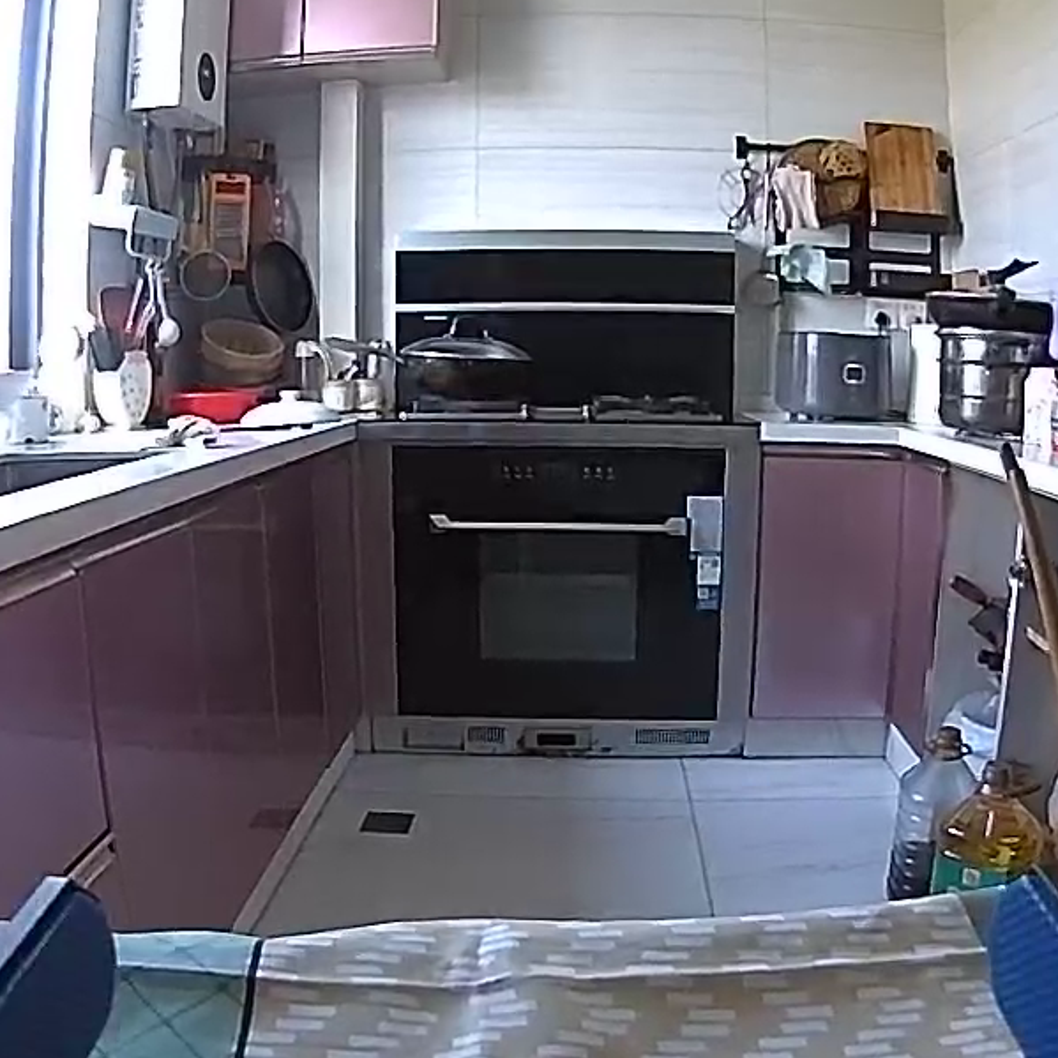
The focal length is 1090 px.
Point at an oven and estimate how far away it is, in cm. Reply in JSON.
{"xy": [567, 573], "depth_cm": 249.7}
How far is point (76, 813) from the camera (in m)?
1.068
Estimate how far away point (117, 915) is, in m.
1.144
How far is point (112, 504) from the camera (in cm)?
117.4
